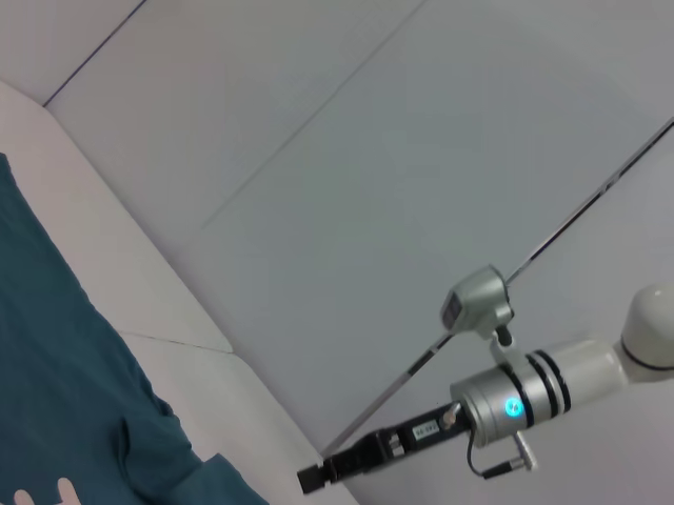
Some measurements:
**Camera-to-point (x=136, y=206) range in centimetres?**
104.7 centimetres.

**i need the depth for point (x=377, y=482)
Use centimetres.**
85.7 centimetres.

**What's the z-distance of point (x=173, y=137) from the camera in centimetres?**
104.7 centimetres.

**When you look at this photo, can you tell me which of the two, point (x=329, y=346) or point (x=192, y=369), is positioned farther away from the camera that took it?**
Point (x=329, y=346).

